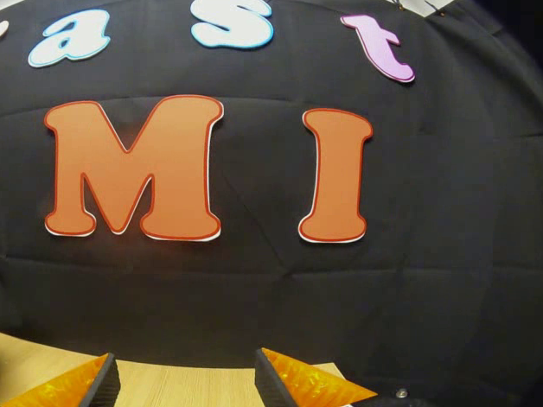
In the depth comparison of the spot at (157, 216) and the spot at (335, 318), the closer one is the spot at (157, 216).
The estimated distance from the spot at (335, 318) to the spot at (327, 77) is 598 mm.
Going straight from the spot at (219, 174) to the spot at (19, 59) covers 647 mm.
